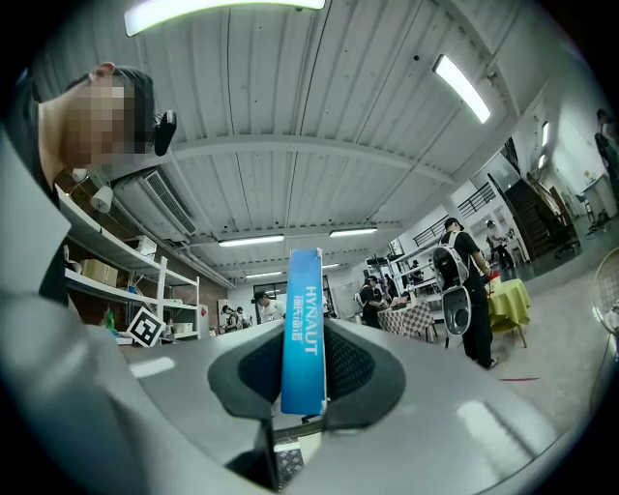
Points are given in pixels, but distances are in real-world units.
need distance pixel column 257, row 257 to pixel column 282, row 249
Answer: Approx. 2.7 feet.
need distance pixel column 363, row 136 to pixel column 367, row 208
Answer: Approx. 5.6 feet.
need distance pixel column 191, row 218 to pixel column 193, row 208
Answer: Approx. 0.9 feet.
